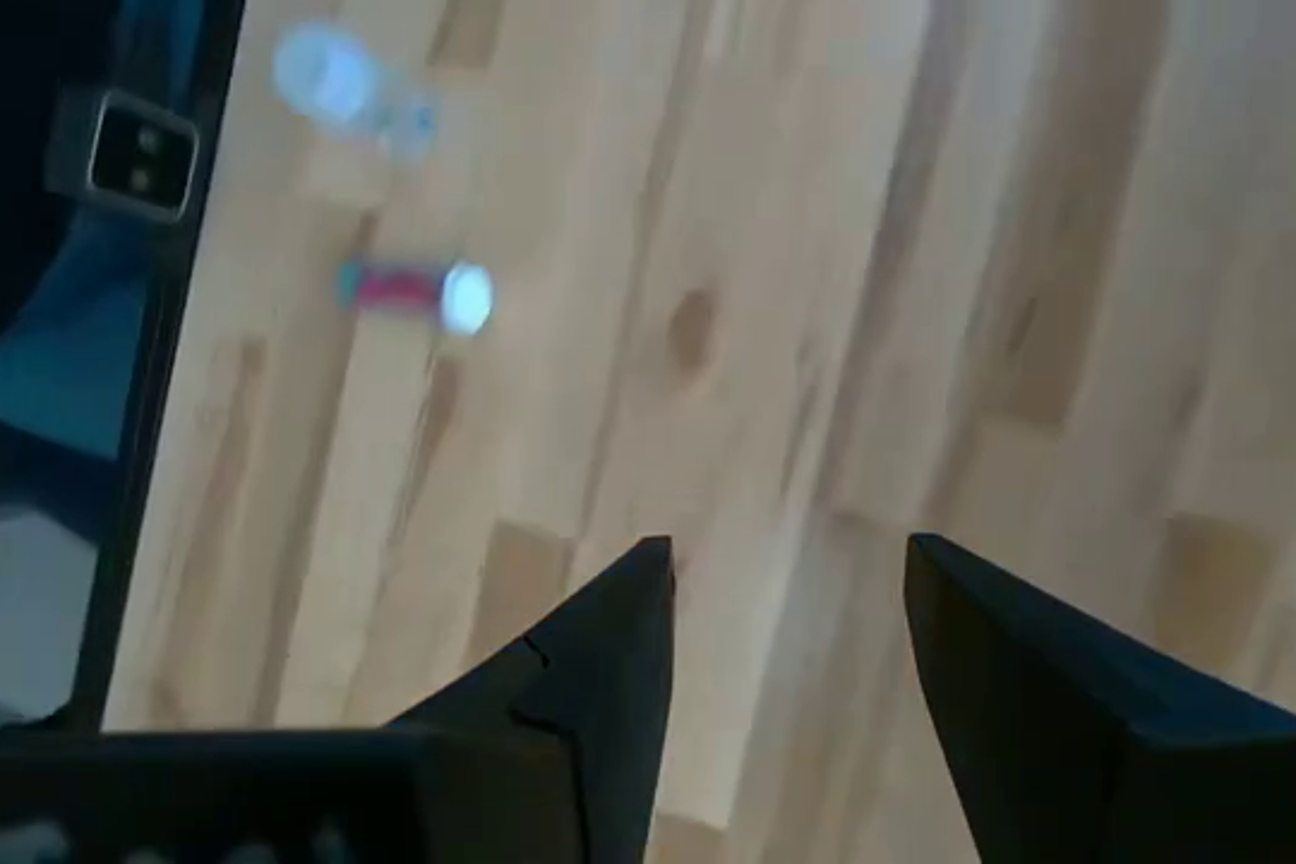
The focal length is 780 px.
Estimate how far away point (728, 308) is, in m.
0.319
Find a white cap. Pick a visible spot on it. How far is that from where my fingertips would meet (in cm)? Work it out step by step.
Where the fingertips would meet: at (804, 566), depth ≈ 10.9 cm
White cap: at (469, 286), depth ≈ 33.6 cm
Forward = object depth − fingertip depth = 33.6 − 10.9 = 22.7 cm
Right of the fingertips ≈ -12.3 cm
Down from the fingertips ≈ -8.2 cm
Distance = √(forward² + right² + down²) = √(22.7² + (-12.3)² + (-8.2)²) = 27.1 cm
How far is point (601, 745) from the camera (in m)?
0.065
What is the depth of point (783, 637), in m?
0.317
